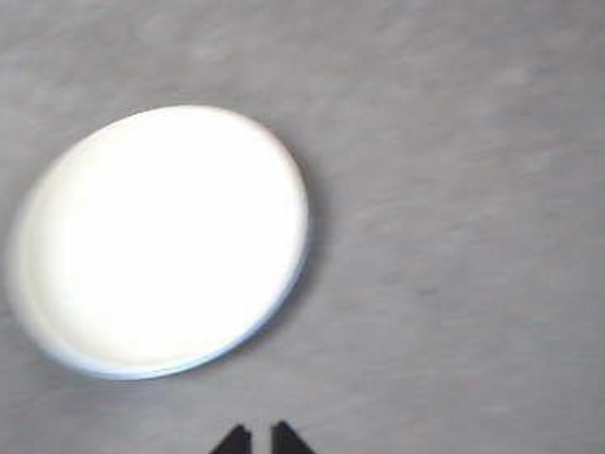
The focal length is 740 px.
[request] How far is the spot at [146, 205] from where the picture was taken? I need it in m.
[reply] Roughly 0.540 m from the viewpoint.
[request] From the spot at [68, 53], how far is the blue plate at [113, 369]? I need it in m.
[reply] 0.327 m
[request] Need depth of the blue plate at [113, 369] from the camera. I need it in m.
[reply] It's 0.459 m away.
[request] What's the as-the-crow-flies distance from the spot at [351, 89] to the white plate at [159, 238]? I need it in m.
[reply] It's about 0.189 m.
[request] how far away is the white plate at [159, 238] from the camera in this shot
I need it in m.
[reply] Depth: 0.522 m.
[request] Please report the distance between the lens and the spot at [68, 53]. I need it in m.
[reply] I'd estimate 0.657 m.
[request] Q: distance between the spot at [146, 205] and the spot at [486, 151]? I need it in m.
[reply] About 0.245 m apart.
